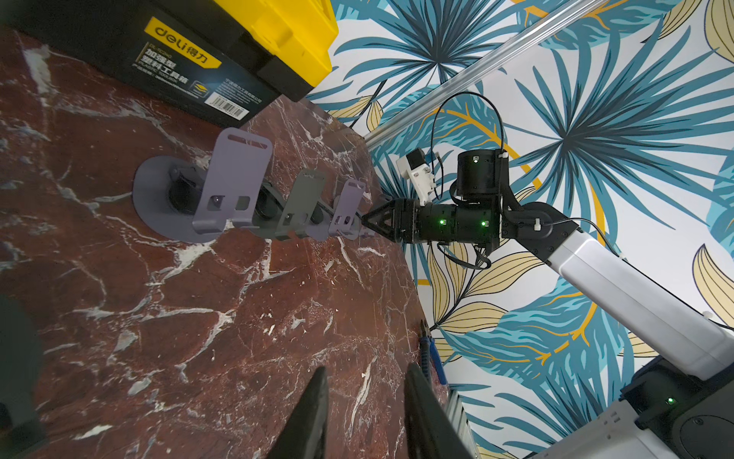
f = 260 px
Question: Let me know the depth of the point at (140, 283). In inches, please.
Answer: 7.9in.

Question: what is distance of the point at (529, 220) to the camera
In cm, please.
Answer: 33.0cm.

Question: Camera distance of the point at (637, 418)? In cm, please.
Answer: 30.1cm.

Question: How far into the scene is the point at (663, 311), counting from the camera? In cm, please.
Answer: 29.3cm.

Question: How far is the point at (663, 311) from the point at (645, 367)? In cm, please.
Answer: 9.6cm.

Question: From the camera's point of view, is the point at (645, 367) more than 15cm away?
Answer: Yes.

